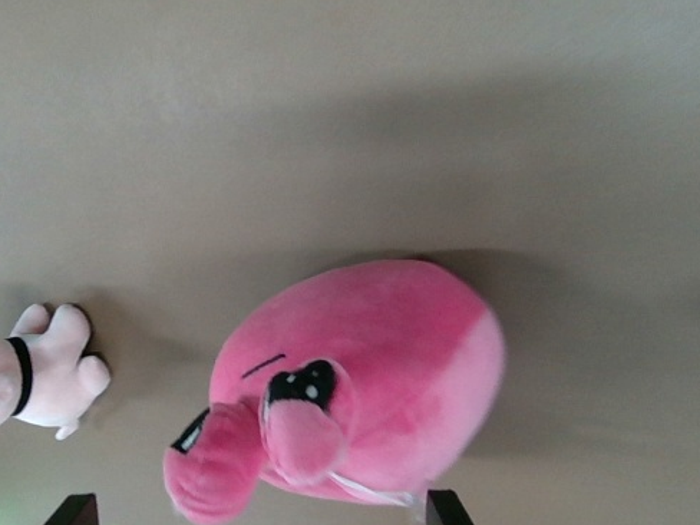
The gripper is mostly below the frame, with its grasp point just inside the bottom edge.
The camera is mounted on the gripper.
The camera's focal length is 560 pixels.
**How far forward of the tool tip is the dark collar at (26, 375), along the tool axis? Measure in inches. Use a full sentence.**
The fingertips would draw level with the dark collar at (26, 375) after a forward move of 13.1 inches.

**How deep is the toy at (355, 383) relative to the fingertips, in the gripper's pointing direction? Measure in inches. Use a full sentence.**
Projected onto the approach axis, the distance from the fingertips to the toy at (355, 383) comes to 3.7 inches.

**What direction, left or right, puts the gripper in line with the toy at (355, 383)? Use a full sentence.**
To grasp the toy at (355, 383), the jaws have to slide right.

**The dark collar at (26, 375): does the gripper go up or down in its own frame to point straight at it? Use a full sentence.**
For pointing at the dark collar at (26, 375), the required vertical shift in the end effector's frame is down.

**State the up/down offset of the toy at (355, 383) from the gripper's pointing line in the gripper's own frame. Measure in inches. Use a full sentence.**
In the gripper frame, the vertical correction needed to align with the toy at (355, 383) is 0.4 inches up.

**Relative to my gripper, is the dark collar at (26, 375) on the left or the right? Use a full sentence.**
Horizontally, the dark collar at (26, 375) is offset from the gripper to the left.

